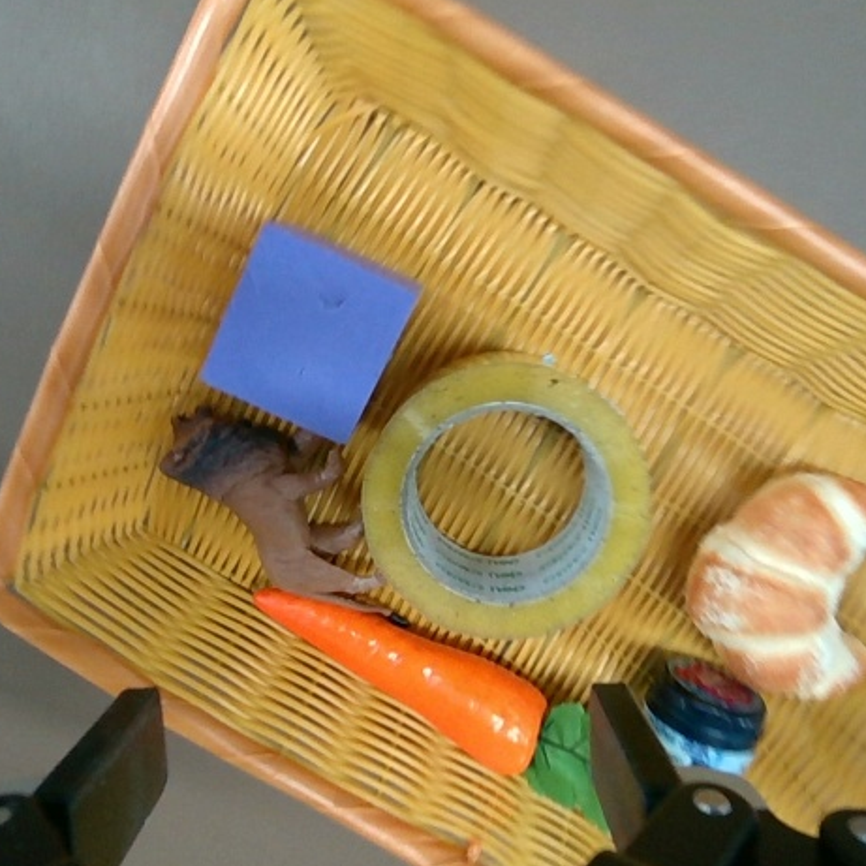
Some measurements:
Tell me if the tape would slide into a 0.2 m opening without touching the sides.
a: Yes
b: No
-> a
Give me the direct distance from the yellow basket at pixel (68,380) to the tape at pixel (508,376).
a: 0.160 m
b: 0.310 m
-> a
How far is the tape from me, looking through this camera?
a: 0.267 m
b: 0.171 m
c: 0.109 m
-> a
